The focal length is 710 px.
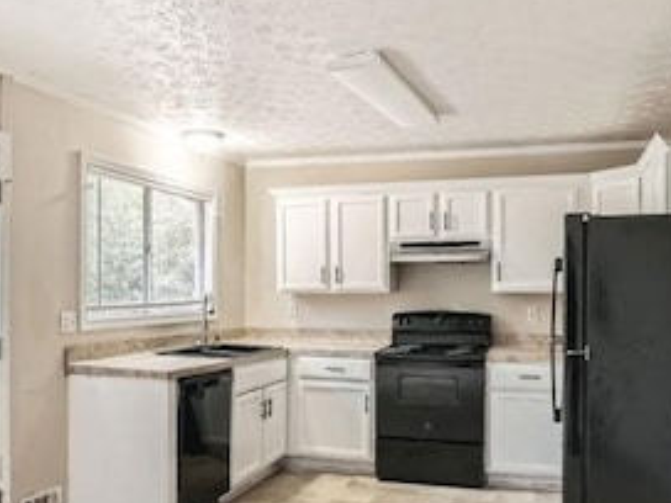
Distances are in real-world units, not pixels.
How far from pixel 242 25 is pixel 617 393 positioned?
2.15 meters

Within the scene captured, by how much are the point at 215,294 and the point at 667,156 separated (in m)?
3.37

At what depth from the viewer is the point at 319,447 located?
17.0 feet

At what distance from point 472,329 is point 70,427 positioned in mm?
2942

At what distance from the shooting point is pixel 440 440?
4.87 m

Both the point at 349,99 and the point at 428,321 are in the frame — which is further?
the point at 428,321

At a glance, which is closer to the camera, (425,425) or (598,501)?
(598,501)

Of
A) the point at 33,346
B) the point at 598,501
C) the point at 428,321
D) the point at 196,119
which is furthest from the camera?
the point at 428,321

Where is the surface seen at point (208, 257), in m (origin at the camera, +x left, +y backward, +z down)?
(0.99, -5.52, 0.06)

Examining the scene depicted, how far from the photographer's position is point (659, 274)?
284 cm

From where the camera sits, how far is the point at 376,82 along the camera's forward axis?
3.61 meters

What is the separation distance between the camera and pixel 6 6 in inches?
107

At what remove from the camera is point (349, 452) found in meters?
5.12

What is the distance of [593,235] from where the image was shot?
2954mm

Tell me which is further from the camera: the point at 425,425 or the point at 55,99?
the point at 425,425

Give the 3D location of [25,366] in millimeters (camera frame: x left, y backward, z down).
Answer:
(1589, -3582, 595)

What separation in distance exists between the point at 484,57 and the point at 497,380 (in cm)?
235

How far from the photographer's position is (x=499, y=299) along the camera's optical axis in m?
5.44

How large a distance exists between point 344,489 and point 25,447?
2164mm

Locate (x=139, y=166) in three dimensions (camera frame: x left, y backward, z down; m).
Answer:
(1.27, -4.60, -0.54)

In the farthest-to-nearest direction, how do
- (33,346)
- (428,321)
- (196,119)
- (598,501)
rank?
(428,321)
(196,119)
(33,346)
(598,501)

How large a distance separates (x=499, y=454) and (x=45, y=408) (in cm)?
294

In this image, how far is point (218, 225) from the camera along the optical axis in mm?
5630
